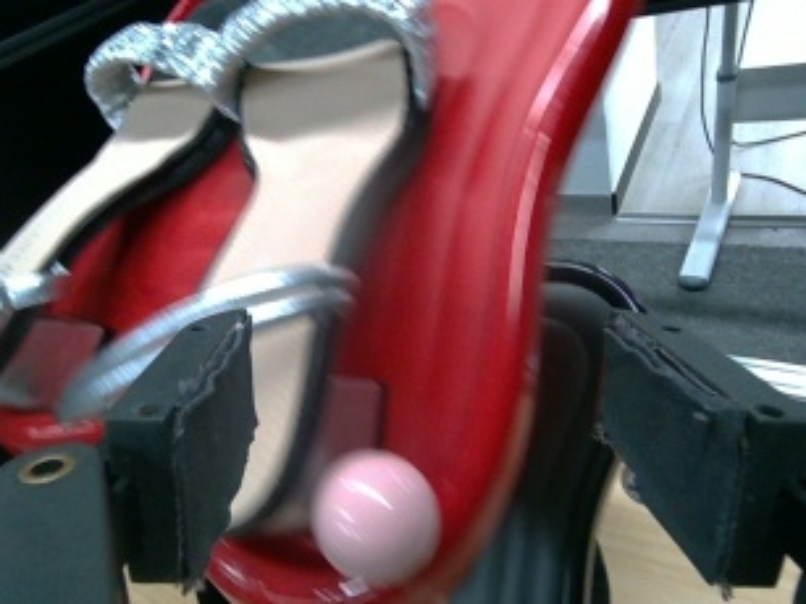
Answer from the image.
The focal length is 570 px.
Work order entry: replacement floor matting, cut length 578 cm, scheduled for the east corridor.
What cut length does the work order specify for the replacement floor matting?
The work order specifies a cut length of 578 cm.
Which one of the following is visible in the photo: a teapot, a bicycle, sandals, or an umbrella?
Sandals
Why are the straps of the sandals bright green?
The straps of the sandals are not green; they are silver.
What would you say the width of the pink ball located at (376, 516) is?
34 mm.
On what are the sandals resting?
The sandals are resting on a glossy red surface with a curved, raised edge.
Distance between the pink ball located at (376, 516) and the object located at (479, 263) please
86 mm.
